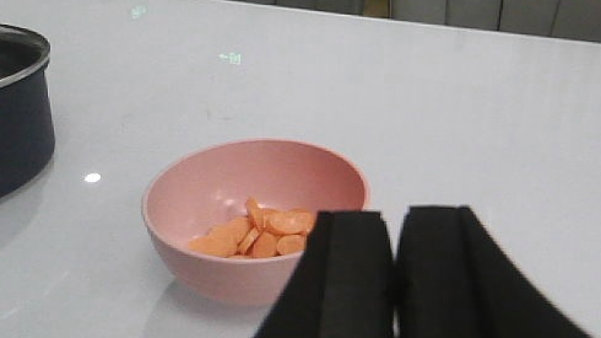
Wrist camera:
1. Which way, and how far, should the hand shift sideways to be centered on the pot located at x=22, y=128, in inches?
From here, 10.5 in left.
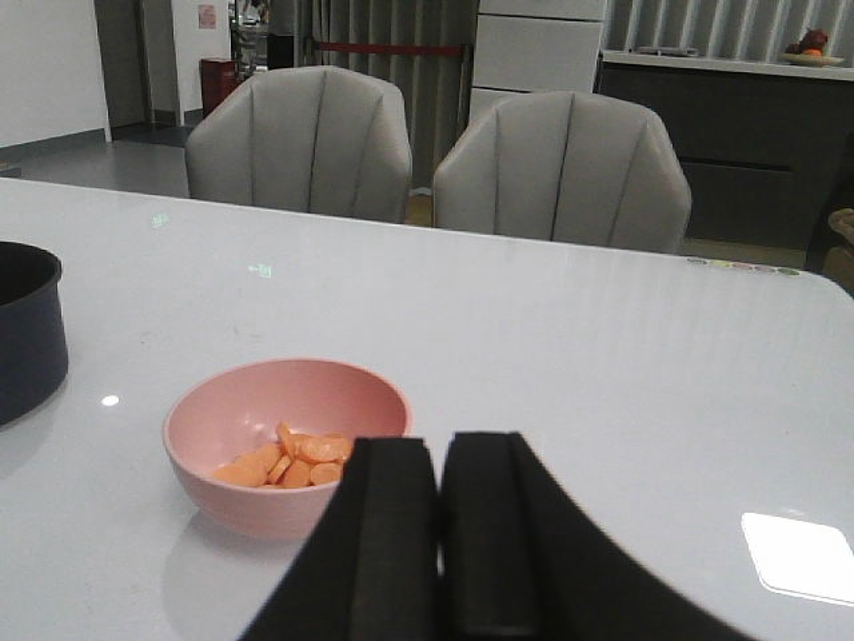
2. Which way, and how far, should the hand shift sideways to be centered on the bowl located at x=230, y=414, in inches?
From here, 5.0 in left.
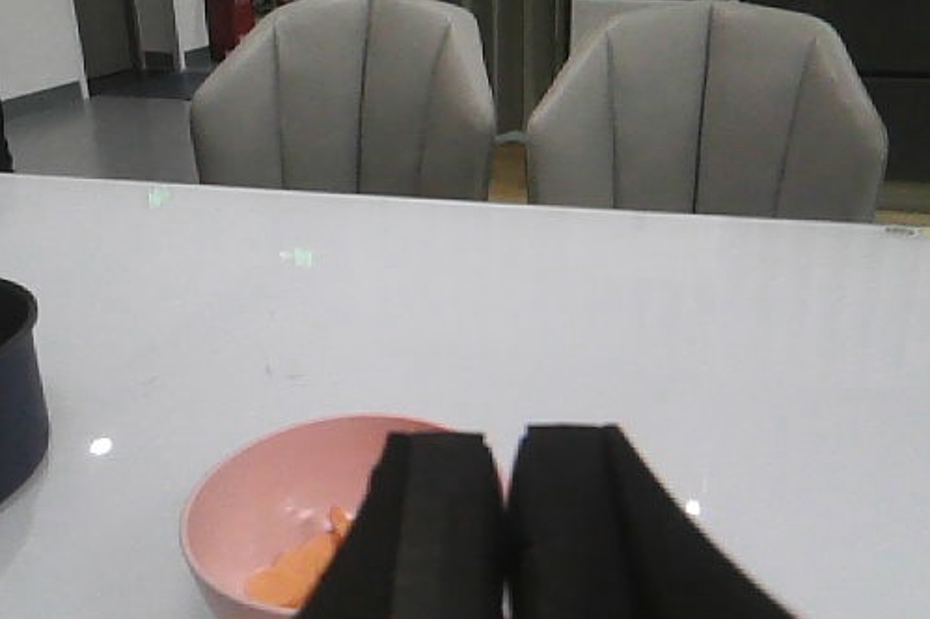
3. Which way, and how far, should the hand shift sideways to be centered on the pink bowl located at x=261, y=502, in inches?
From here, 4.2 in left.
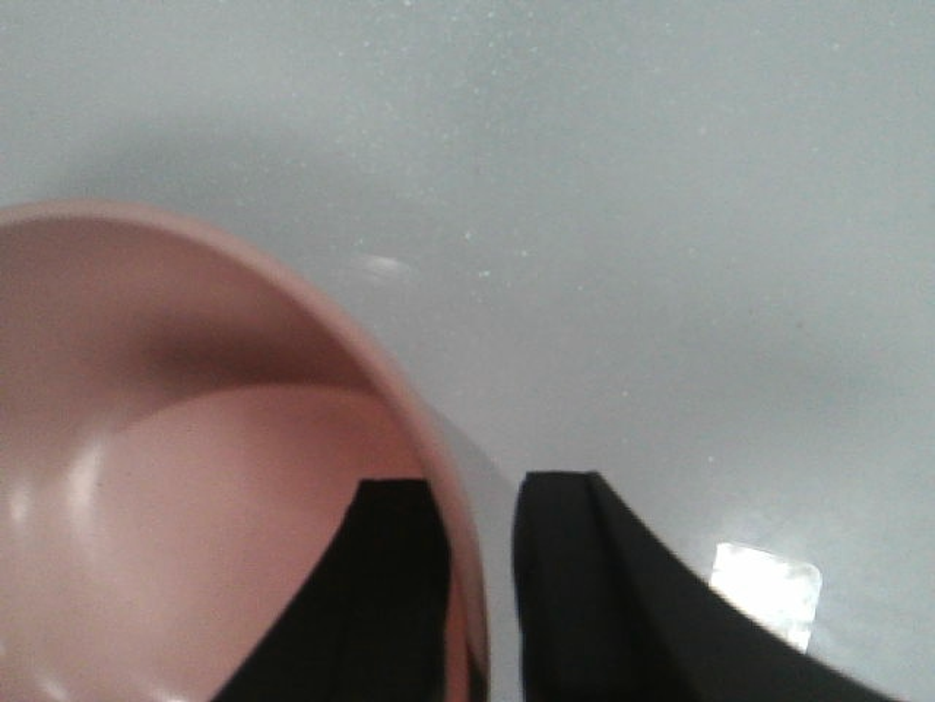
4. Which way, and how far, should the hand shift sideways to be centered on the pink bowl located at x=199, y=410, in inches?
From here, 2.5 in left.
